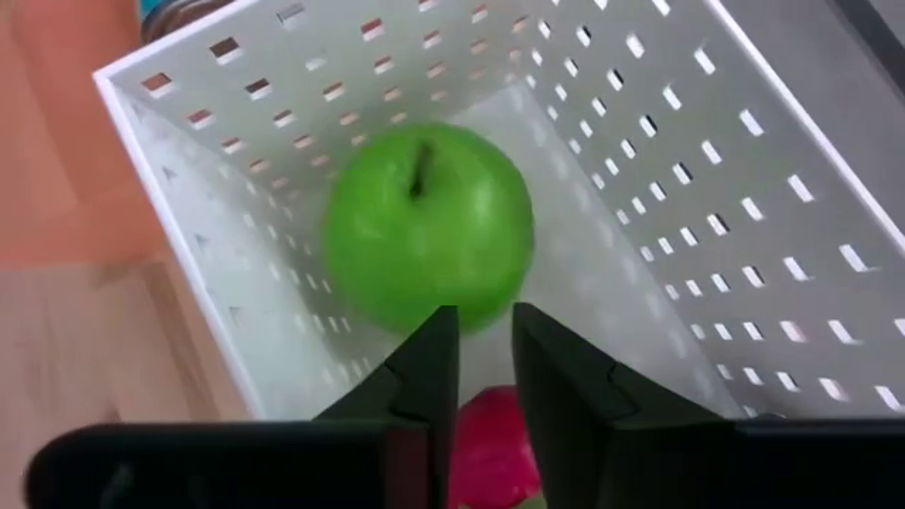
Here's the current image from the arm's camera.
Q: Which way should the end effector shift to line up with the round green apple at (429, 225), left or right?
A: Left
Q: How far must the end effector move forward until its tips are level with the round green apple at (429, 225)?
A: 39 millimeters
